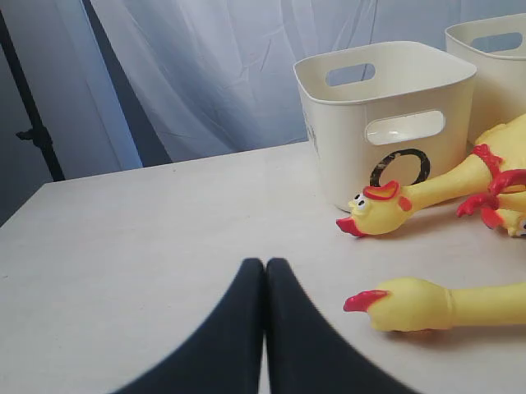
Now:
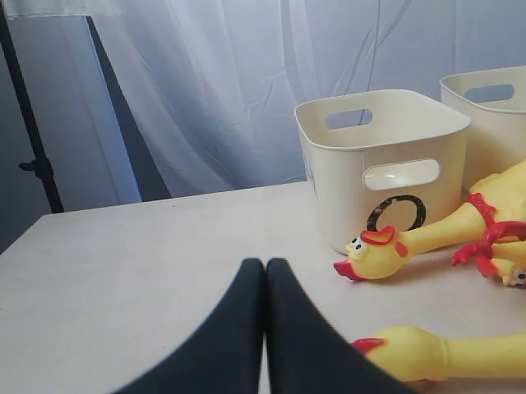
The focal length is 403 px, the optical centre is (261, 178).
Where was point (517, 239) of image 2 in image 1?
[523, 188]
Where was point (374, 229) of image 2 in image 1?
[377, 185]
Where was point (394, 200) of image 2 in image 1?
[397, 155]
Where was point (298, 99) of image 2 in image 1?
[298, 56]
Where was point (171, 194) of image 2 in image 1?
[171, 159]
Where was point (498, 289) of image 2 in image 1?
[503, 240]
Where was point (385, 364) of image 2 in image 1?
[387, 315]
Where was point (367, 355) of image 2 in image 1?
[371, 306]
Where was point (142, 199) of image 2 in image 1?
[143, 165]
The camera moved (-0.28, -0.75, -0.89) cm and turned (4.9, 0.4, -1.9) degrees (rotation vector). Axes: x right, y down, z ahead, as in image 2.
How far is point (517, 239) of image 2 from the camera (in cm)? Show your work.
Match in image 1: (523, 188)
Lens distortion: small
With the camera's turn undone = (523, 188) rotated by (-4.9, -0.4, 1.9) degrees = (520, 231)
Parallax in y = 231 - 239 = -8 px, too small to triangulate
Depth: about 40.6 cm
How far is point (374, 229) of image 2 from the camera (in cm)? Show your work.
Match in image 1: (377, 185)
Lens distortion: small
With the camera's turn undone = (377, 185) rotated by (-4.9, -0.4, 1.9) degrees = (374, 223)
Parallax in y = 223 - 229 = -6 px, too small to triangulate
Depth: about 45.3 cm
